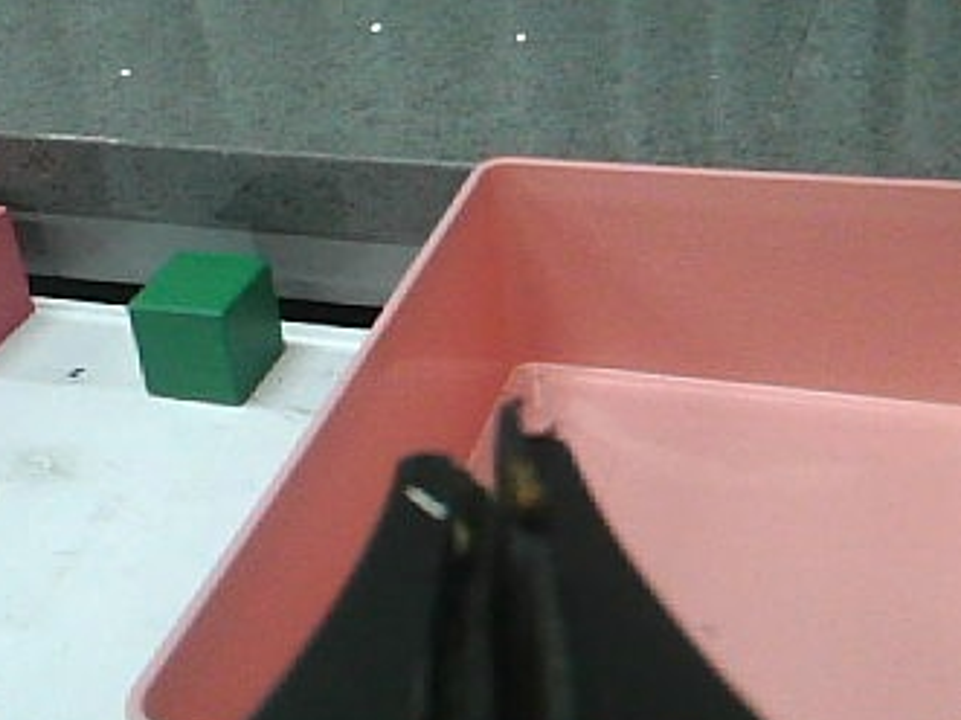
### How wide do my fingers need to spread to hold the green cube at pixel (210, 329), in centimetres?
6.6

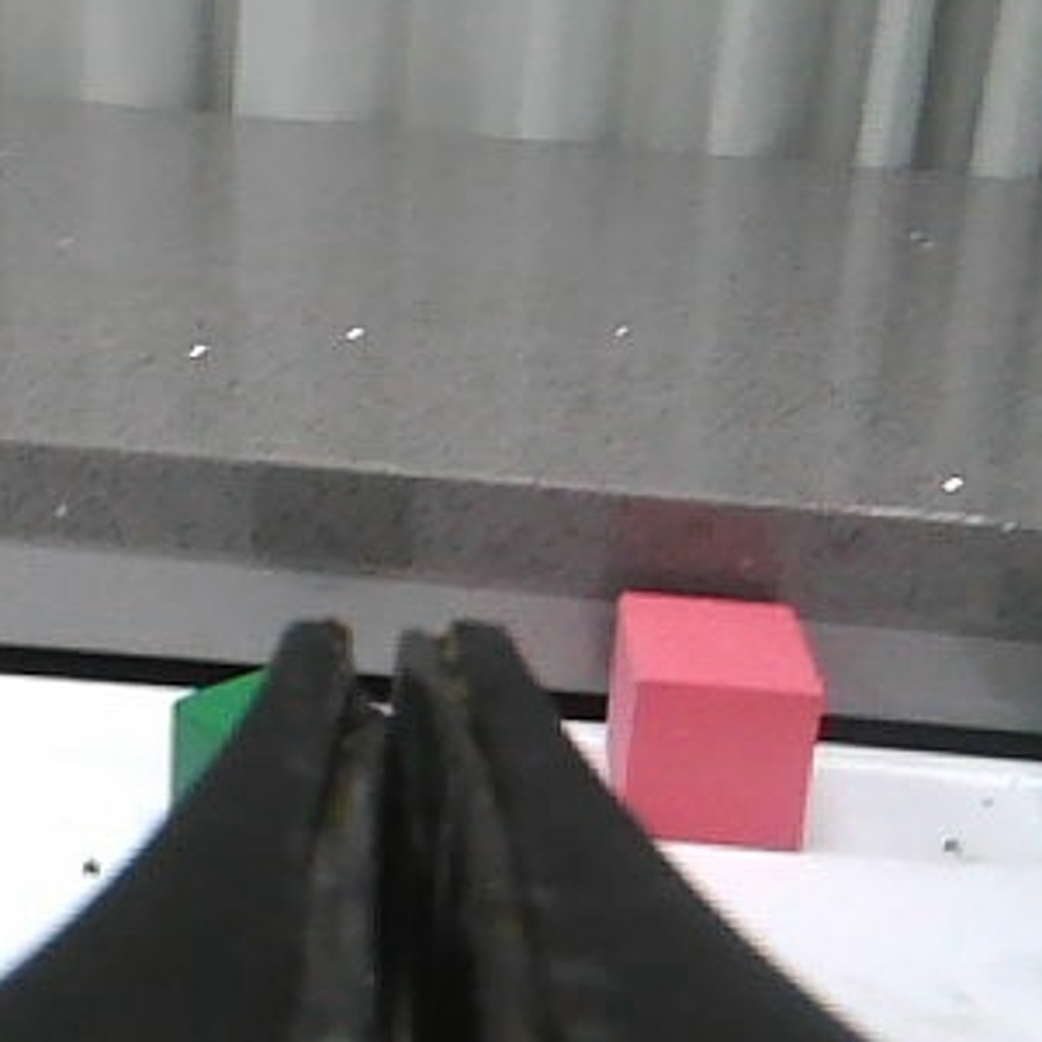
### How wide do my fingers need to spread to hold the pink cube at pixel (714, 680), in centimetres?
6.6

